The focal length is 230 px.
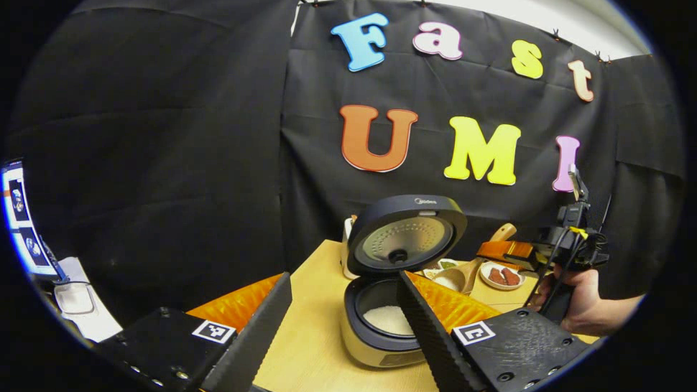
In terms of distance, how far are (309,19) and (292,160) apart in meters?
0.806

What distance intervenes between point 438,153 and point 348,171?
37.9cm

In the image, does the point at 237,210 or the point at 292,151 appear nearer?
the point at 237,210

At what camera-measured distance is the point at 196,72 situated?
0.508m

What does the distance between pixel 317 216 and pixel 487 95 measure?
3.161ft

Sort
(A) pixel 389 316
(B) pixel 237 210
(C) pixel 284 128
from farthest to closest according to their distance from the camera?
1. (C) pixel 284 128
2. (B) pixel 237 210
3. (A) pixel 389 316

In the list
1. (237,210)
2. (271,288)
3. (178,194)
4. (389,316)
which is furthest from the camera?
(237,210)

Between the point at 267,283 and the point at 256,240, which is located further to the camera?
the point at 256,240

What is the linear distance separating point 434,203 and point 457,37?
92.5cm

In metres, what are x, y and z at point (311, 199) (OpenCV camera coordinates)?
(-0.163, 0.021, 1.000)

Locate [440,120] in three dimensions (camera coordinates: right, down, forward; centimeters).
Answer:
(37.2, -34.0, 82.9)

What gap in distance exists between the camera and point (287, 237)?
1.054 m

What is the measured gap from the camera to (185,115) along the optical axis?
0.541 meters

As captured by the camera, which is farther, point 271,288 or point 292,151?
point 292,151

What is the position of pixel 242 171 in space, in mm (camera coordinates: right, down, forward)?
(-399, -97, 794)

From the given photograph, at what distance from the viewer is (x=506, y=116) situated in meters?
0.749

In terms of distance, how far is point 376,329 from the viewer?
32.1 centimetres

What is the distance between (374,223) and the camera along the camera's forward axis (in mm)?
351

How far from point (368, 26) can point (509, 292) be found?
1.305 meters

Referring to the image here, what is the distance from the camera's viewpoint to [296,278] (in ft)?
2.027

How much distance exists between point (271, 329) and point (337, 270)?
2.034 feet

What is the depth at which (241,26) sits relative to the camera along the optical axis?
1.813 ft

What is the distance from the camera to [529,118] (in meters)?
0.708
